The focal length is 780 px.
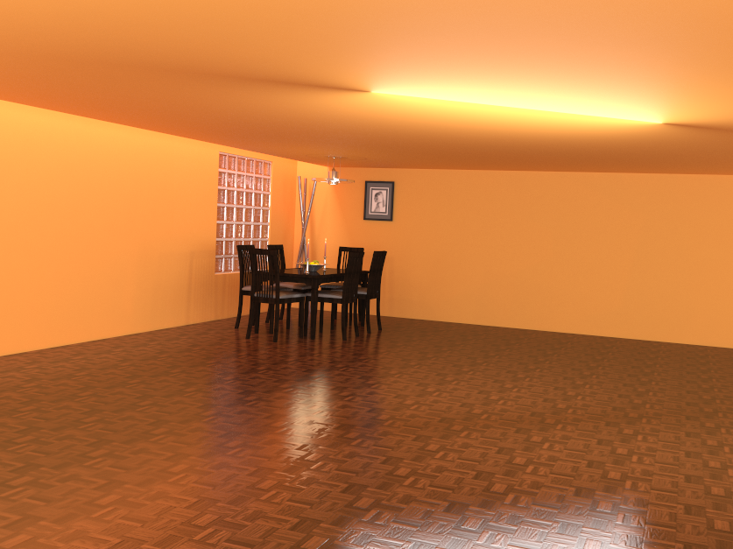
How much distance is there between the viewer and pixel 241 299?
742cm

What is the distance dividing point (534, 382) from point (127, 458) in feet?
9.94

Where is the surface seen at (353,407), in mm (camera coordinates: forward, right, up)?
(4455, -74, -762)

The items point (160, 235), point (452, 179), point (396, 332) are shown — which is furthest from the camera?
point (452, 179)

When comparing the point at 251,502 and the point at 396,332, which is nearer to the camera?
the point at 251,502

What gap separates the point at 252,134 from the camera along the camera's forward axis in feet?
20.1

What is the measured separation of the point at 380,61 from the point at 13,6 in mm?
1349

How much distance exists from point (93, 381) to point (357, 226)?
4.72 meters

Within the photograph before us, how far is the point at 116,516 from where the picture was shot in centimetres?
272

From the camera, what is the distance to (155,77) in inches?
150

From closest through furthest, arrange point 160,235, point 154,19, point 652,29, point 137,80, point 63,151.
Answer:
1. point 652,29
2. point 154,19
3. point 137,80
4. point 63,151
5. point 160,235

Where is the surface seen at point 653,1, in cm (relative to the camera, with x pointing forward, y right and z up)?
(216, 81, 77)

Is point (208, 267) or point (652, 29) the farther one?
point (208, 267)

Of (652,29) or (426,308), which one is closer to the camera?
(652,29)

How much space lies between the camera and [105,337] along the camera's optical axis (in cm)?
653

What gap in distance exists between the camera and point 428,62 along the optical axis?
10.3 feet

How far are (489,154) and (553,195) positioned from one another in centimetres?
176

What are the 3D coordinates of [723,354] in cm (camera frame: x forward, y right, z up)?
(720, 336, -75)

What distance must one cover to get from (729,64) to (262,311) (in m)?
6.64

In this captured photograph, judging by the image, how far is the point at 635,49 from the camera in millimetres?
2727

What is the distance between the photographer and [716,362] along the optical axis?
666 centimetres

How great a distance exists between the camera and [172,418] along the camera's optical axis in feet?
13.3

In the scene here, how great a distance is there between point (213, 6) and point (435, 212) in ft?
21.0
